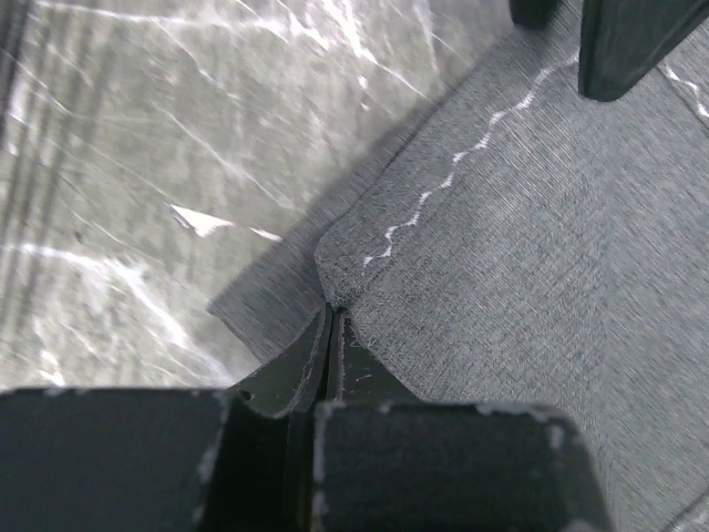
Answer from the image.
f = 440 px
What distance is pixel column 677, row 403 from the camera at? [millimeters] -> 201 mm or so.
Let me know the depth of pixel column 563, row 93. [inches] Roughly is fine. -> Somewhere near 8 in.
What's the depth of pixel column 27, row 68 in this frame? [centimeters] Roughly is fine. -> Its depth is about 19 cm.
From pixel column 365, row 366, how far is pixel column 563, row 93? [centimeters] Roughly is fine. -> That's roughly 17 cm.
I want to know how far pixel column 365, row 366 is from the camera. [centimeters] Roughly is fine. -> 9 cm or so.
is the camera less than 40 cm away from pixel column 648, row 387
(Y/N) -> Y
